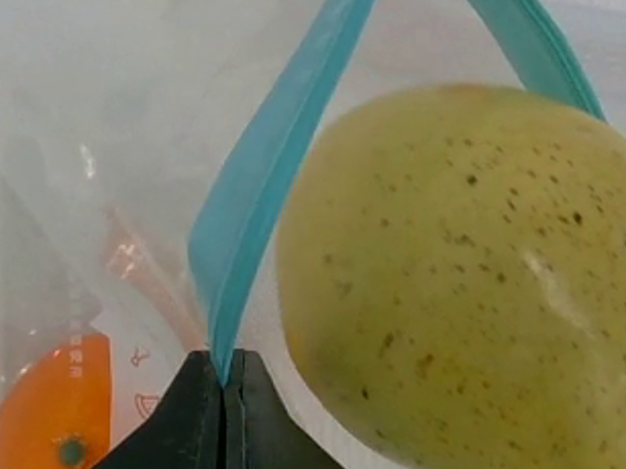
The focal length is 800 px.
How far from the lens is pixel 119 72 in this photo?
0.994 ft

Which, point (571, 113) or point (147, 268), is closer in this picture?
point (571, 113)

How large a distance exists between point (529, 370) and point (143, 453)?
0.061m

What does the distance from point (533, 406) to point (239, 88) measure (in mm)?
222

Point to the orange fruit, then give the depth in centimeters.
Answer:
(51, 417), 25.4 centimeters

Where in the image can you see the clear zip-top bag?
(107, 168)

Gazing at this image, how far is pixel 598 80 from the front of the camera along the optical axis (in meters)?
0.379

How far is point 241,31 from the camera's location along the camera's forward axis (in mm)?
326

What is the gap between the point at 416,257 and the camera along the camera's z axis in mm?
128

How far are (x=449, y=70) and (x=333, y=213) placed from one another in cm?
23.4

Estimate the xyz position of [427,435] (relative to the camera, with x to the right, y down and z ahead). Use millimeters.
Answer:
(18, 33, 132)

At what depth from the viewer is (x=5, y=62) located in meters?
0.287

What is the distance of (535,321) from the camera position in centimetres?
12.2

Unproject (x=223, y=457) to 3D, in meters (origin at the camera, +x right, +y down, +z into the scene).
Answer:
(-0.011, 0.027, 0.094)

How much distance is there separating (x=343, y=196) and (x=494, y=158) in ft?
0.082

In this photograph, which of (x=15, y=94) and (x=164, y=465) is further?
(x=15, y=94)

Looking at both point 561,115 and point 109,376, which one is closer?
point 561,115

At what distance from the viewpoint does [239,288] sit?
0.124 metres

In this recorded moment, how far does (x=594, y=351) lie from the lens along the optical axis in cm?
12.1
